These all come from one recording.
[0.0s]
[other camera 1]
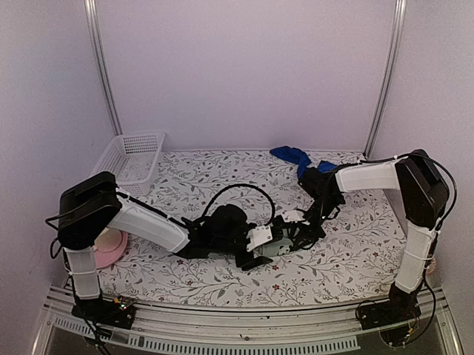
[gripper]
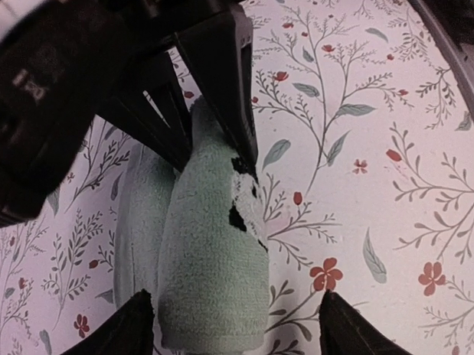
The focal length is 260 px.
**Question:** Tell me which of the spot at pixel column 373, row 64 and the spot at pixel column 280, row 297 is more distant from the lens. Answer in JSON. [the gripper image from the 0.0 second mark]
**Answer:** {"result": "spot at pixel column 373, row 64"}

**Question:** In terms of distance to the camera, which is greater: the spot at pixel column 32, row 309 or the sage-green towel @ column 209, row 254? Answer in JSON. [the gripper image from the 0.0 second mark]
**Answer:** {"result": "spot at pixel column 32, row 309"}

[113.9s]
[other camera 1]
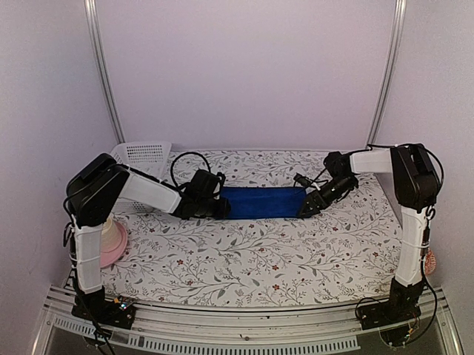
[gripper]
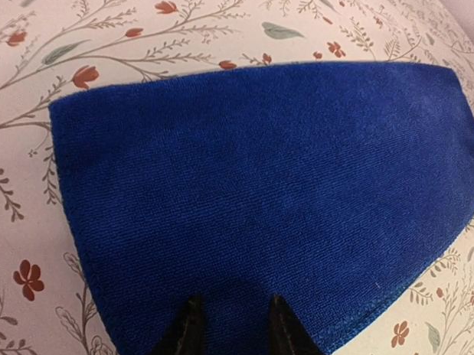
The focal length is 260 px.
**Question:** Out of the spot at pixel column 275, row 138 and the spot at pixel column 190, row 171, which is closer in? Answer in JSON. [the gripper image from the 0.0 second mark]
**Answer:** {"result": "spot at pixel column 190, row 171"}

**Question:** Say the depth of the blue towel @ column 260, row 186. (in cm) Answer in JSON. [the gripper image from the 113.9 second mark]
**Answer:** {"result_cm": 11.3}

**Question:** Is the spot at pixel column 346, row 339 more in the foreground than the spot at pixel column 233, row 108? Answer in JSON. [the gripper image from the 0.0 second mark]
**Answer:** {"result": true}

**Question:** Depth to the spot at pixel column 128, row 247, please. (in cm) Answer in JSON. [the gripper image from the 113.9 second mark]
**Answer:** {"result_cm": 9.4}

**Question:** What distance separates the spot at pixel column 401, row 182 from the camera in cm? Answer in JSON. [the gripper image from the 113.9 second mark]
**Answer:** {"result_cm": 13.6}

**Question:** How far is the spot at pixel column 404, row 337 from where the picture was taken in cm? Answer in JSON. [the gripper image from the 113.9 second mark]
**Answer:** {"result_cm": 11.6}

